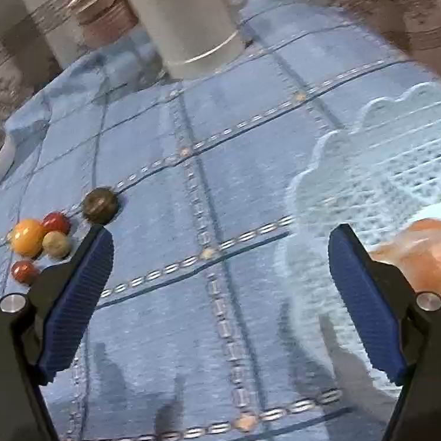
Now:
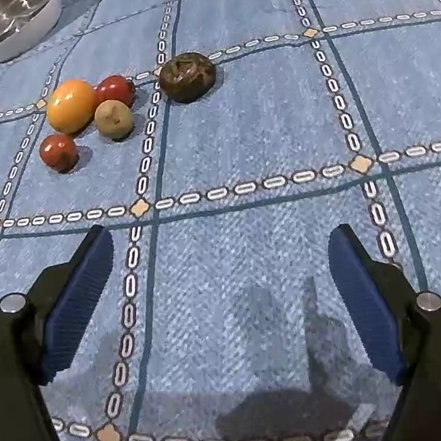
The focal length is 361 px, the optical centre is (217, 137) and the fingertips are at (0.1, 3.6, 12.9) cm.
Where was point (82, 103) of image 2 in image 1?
[35, 235]
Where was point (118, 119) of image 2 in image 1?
[59, 245]
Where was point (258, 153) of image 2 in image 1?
[145, 256]
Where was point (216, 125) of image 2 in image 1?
[120, 240]
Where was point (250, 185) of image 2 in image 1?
[140, 279]
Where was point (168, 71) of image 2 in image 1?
[85, 205]
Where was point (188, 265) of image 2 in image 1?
[106, 335]
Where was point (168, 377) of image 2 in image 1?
[99, 405]
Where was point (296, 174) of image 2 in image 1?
[166, 267]
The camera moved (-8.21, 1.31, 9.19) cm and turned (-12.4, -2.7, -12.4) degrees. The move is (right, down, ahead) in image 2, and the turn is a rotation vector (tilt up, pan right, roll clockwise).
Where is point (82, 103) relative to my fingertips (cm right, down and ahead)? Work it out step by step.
In image 1: (35, 235)
Lens distortion: too large to triangulate
Depth by eye ≈ 26.2 cm
Right of the camera ≈ -10.3 cm
Down from the camera ≈ -2.6 cm
From the fingertips = (right, down, depth) - fingertips = (-10.3, -2.6, 26.2) - (0.1, 3.6, 12.9) = (-10.4, -6.2, 13.3) cm
If I closed now, would that point be between the fingertips? no
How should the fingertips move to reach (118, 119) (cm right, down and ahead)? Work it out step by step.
In image 1: (59, 245)
Lens distortion: too large to triangulate
Depth by eye ≈ 24.2 cm
Right of the camera ≈ -6.8 cm
Down from the camera ≈ -1.3 cm
From the fingertips = (right, down, depth) - fingertips = (-6.8, -1.3, 24.2) - (0.1, 3.6, 12.9) = (-6.9, -4.9, 11.3) cm
If I closed now, would that point be between the fingertips? no
